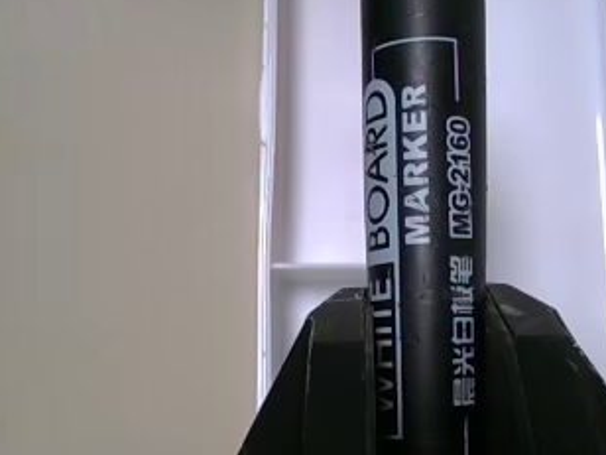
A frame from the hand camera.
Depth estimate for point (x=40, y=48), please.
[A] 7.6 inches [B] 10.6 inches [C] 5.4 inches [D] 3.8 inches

A

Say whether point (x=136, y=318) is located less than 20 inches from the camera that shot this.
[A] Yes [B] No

A

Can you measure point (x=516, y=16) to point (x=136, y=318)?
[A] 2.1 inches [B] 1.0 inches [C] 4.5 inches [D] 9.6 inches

C

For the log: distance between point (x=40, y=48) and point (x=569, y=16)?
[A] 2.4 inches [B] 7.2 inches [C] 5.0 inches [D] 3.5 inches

C

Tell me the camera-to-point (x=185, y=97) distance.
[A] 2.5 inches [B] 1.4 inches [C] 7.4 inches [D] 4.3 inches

C

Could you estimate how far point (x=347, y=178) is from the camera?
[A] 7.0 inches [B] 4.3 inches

A

